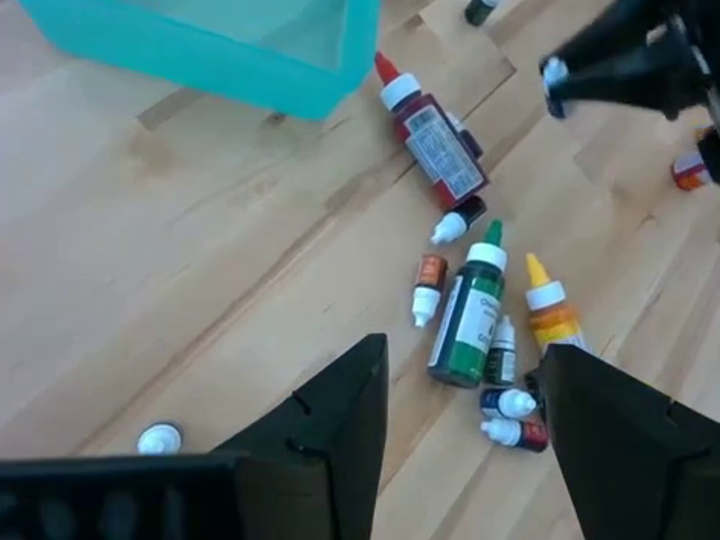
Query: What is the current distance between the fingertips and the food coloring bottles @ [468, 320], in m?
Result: The gap is 0.207 metres.
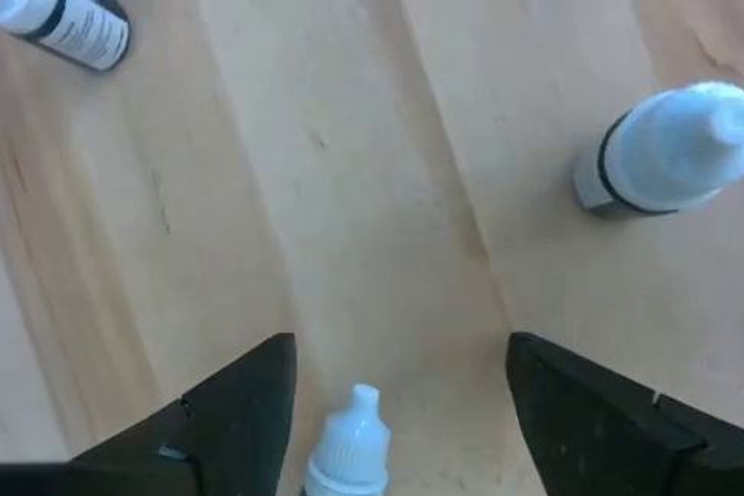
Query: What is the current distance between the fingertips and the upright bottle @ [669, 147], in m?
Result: The gap is 0.062 metres.
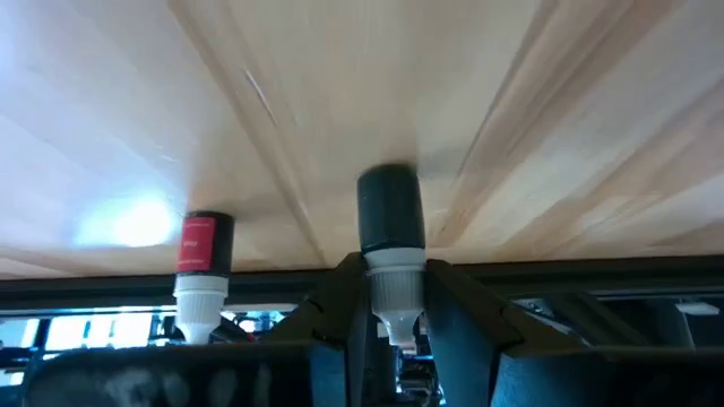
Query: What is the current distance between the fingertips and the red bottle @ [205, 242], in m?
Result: The gap is 0.072 metres.
